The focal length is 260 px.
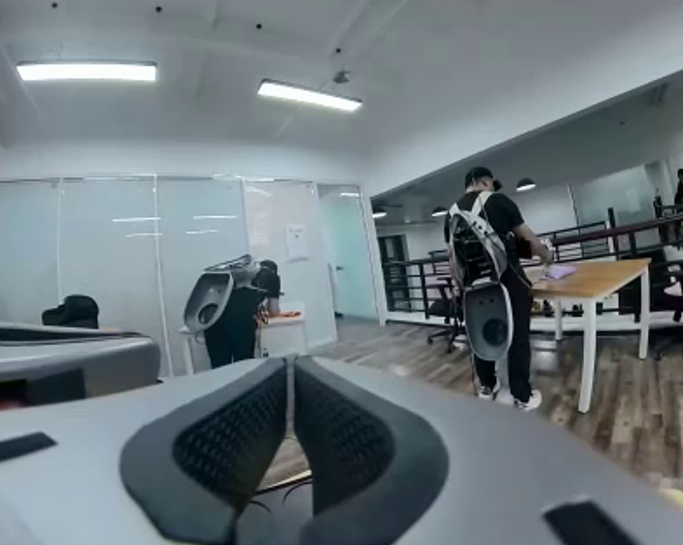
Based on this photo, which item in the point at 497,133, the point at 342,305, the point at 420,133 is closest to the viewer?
the point at 497,133

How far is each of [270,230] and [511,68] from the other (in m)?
3.311

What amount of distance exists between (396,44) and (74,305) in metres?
3.943

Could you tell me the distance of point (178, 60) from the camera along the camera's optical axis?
1.881 m

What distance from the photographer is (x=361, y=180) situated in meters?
4.132

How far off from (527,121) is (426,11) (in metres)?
1.566

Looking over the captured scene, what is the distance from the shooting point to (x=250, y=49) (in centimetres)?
199.4

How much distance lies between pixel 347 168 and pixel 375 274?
67.90 inches

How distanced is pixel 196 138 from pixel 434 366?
11.555ft

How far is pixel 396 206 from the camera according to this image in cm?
530.9

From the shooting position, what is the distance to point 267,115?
10.320 ft

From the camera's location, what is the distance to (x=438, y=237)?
548.6 centimetres

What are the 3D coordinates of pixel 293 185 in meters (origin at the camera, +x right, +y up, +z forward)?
(-0.622, 1.162, 3.365)

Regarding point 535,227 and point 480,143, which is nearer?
point 480,143

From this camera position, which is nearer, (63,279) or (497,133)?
(63,279)

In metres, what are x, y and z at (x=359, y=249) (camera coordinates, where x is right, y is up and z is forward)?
(0.301, 0.361, 4.315)

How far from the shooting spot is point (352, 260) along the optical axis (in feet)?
14.690

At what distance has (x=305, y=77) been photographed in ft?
8.861

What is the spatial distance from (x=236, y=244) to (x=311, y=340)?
5.090ft

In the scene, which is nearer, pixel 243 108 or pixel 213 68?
pixel 213 68

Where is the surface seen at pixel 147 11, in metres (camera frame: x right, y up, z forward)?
(-1.632, 2.299, 1.251)

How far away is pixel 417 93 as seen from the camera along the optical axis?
3.103 meters

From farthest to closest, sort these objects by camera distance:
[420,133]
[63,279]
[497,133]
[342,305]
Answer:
1. [342,305]
2. [420,133]
3. [497,133]
4. [63,279]
